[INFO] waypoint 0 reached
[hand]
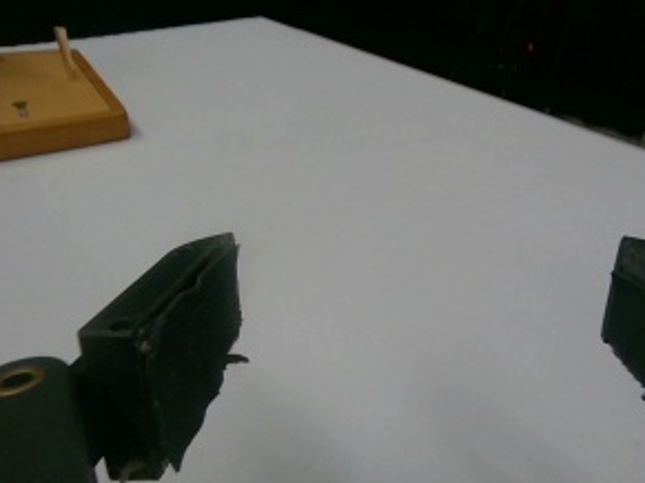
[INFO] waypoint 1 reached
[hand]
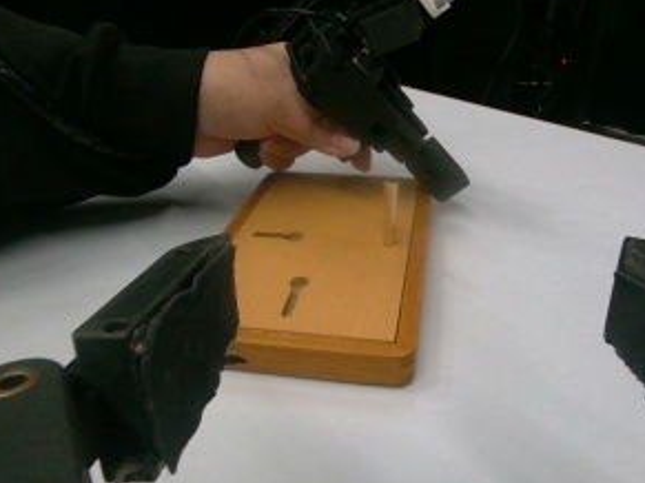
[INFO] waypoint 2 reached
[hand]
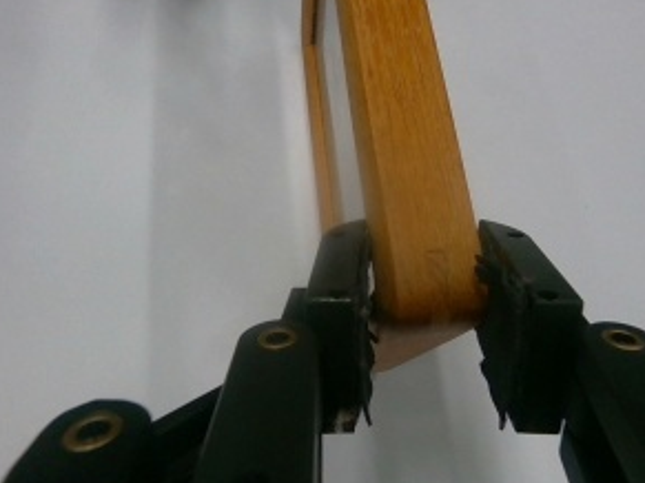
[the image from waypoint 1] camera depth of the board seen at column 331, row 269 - 25.6cm.
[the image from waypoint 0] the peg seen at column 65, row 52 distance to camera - 42.2cm.
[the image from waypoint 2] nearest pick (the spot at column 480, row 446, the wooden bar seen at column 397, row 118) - The wooden bar seen at column 397, row 118.
